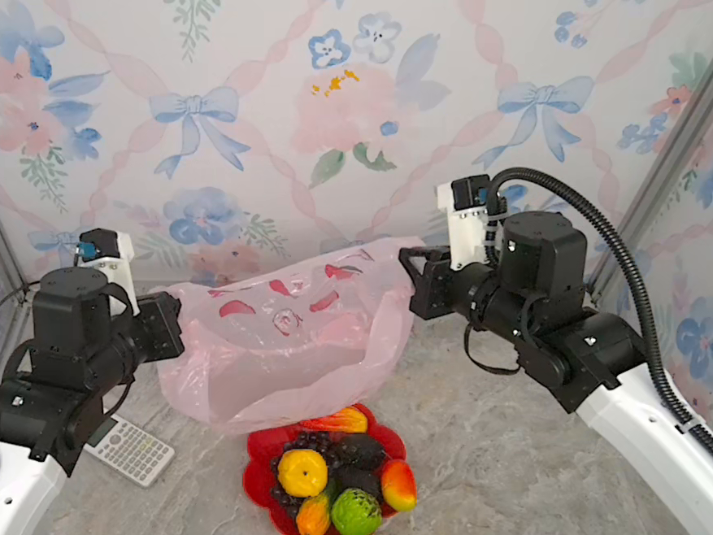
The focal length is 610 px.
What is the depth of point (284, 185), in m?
1.114
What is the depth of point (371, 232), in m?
1.197
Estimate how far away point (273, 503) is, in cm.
90.8
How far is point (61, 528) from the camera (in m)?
0.917
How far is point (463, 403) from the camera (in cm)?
107.3
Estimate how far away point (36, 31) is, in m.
0.898
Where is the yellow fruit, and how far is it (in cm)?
(302, 472), 86.6 cm
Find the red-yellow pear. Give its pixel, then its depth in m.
(398, 482), 0.880 m
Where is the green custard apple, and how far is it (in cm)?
(354, 513), 83.0 cm
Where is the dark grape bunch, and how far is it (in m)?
(323, 441), 0.973 m
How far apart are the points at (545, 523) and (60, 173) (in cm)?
100.0
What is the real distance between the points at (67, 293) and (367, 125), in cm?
68.1
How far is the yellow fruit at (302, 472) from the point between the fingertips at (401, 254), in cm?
34.0
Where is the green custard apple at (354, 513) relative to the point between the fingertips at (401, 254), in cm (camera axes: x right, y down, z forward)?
-4.3, 33.9, 9.8
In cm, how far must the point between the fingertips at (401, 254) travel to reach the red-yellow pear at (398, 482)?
34.3
